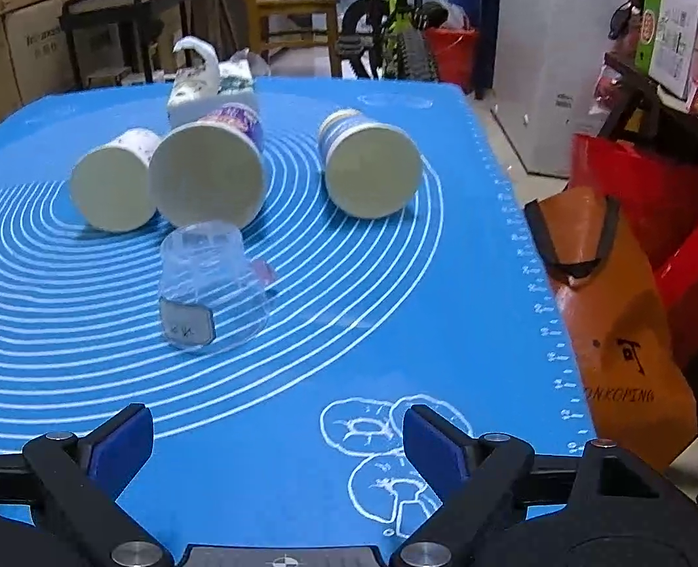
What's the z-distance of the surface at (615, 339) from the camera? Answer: 575 mm.
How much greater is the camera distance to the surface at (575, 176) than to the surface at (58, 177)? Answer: 614 mm.
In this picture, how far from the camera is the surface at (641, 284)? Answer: 622 mm.
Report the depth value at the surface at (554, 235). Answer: 674 mm.
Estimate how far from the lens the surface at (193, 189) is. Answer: 308 mm.
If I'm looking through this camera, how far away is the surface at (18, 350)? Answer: 236 mm.
